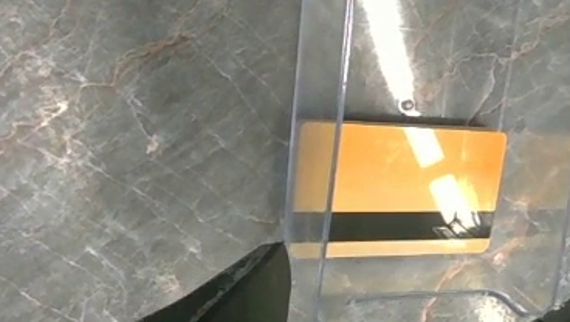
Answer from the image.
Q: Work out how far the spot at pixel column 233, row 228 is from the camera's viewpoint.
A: about 27.6 centimeters
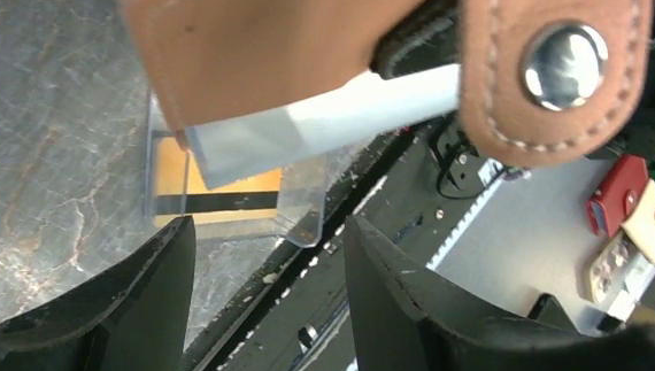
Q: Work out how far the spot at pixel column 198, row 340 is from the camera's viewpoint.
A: about 35.6 centimeters
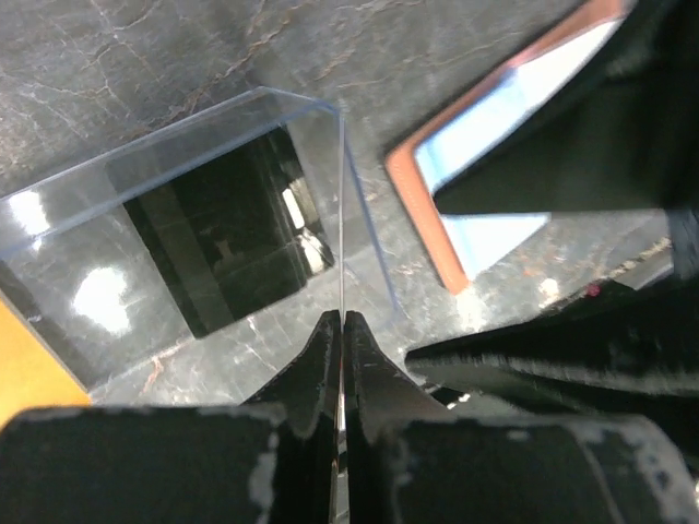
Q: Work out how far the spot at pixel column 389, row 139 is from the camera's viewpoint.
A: about 23.1 centimeters
